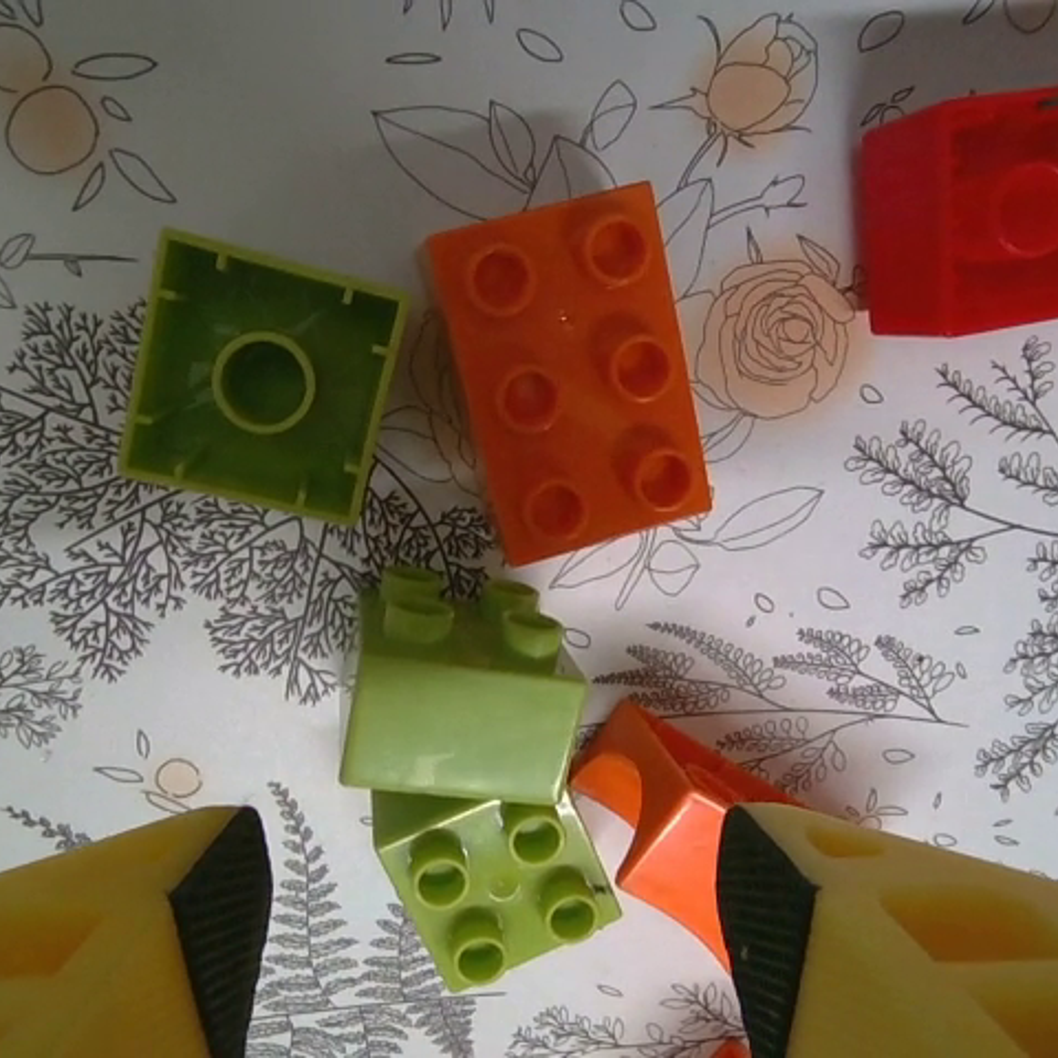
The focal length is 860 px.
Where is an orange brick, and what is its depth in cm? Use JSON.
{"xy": [569, 375], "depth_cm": 11.9}
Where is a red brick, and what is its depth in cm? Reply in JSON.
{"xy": [1021, 199], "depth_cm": 12.0}
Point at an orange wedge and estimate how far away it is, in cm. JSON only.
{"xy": [668, 821], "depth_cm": 12.4}
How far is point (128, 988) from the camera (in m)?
0.061
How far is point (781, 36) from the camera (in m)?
0.131
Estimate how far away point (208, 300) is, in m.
0.111
